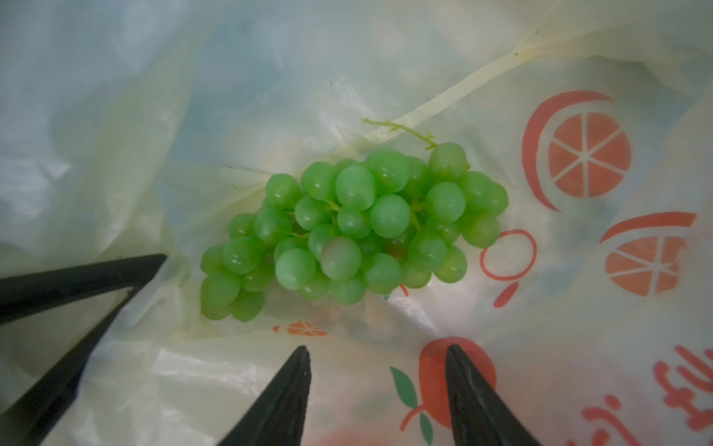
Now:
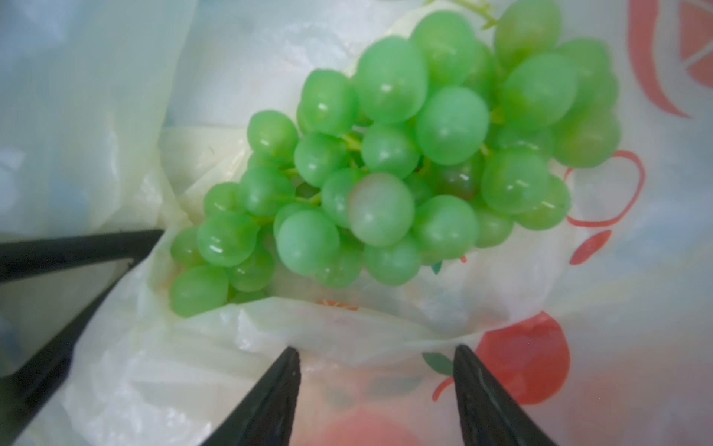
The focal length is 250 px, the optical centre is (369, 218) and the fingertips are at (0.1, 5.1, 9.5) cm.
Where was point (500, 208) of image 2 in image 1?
[420, 266]
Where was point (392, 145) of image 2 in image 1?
[355, 219]
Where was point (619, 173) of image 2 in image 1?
[520, 244]
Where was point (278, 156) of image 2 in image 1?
[285, 205]
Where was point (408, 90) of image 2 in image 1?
[363, 197]
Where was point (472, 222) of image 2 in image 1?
[397, 273]
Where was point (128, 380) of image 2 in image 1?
[154, 374]
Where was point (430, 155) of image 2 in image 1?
[376, 230]
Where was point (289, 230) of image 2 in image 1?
[284, 261]
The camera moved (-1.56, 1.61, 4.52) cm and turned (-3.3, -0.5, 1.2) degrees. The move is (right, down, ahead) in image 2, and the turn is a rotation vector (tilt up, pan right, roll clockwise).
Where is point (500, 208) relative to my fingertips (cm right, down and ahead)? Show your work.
Match in image 1: (420, 266)
Lens distortion: small
With the camera's turn undone = (420, 266) rotated by (3.3, 0.5, -1.2) degrees = (423, 250)
Disparity in x = 423 − 500 = -77 px
Pixels from centre = 423 − 369 = 54 px
Depth = (focal length × move right − pixels from centre × move ahead) / disparity = (250 × (-1.56) − 54 × 4.52) / (-77) = (-390 − 244.08) / (-77) = -634.08 / (-77) = 8.2 cm
Right of the camera = (x − centre x) × depth / focal length = (500 − 369) × 8.2 / 250 = 4.3 cm
Down from the camera = (y − centre y) × depth / focal length = (208 − 218) × 8.2 / 250 = -0.3 cm
Offset = (right, down, depth) − fingertips = (4.3, -0.3, 8.2) − (0.1, 5.1, 9.5) = (4.2, -5.4, -1.3) cm
Is that point where the fingertips would close? no
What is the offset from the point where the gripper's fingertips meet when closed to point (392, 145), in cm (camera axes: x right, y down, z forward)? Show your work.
Match in image 1: (355, 219)
Lens distortion: small, but non-square pixels can throw off triangulation
Estimated depth ≈ 7.6 cm
Right of the camera = (x − centre x) × depth / focal length = (392 − 369) × 7.6 / 250 = 0.7 cm
Down from the camera = (y − centre y) × depth / focal length = (145 − 218) × 7.6 / 250 = -2.2 cm
Offset = (right, down, depth) − fingertips = (0.7, -2.2, 7.6) − (0.1, 5.1, 9.5) = (0.6, -7.3, -1.9) cm
Is that point where the fingertips would close? no
